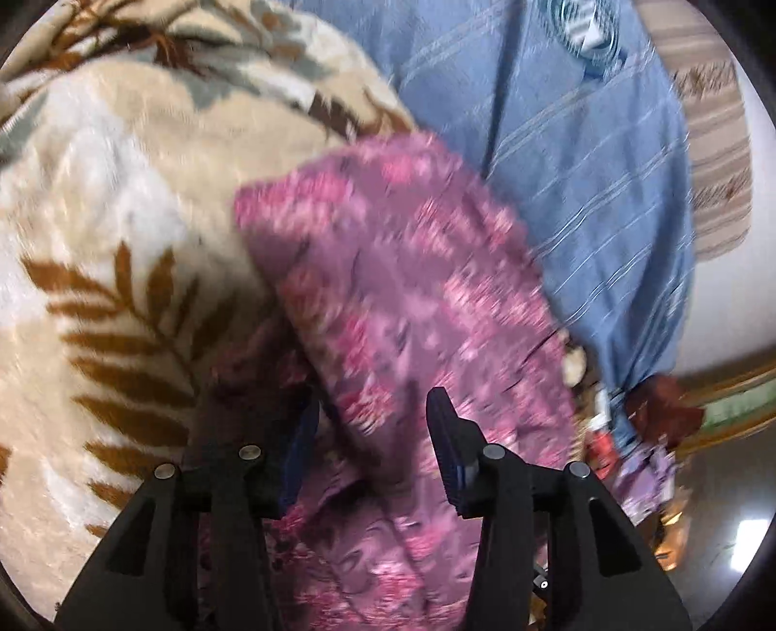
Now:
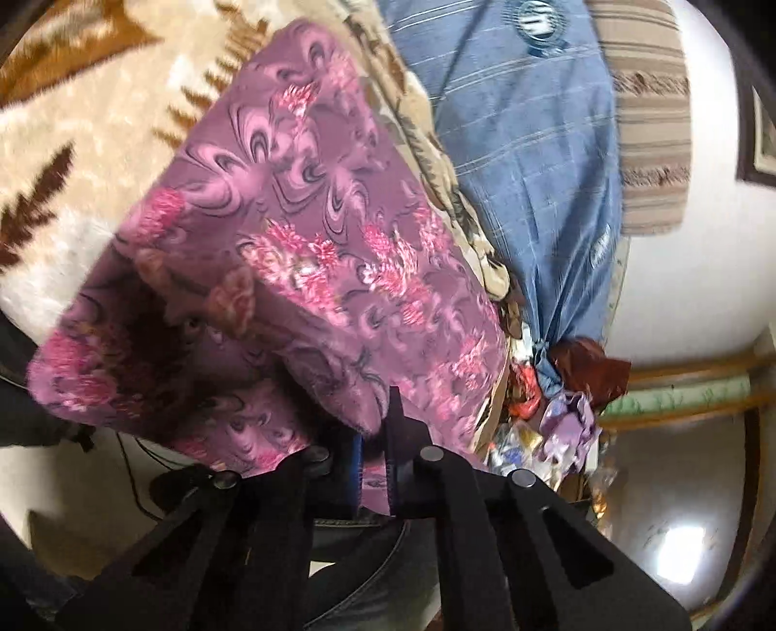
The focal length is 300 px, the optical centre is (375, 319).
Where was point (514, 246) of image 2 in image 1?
[589, 327]
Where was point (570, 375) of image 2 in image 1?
[646, 426]
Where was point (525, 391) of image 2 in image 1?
[601, 460]
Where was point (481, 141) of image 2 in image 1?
[546, 218]
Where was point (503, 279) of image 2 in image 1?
[579, 363]
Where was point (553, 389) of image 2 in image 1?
[628, 447]
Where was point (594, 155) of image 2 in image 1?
[669, 197]
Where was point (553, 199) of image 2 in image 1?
[628, 262]
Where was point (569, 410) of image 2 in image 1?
[644, 465]
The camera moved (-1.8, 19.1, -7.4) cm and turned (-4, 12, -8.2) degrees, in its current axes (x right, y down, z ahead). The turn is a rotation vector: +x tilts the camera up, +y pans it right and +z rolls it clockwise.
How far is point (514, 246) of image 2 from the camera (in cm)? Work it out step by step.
Match in image 1: (589, 327)
Lens distortion: too large to triangulate
Depth by eye ≈ 60.2 cm
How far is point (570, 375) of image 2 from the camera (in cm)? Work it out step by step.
Match in image 1: (646, 426)
Lens distortion: too large to triangulate
Depth by eye ≈ 78.2 cm
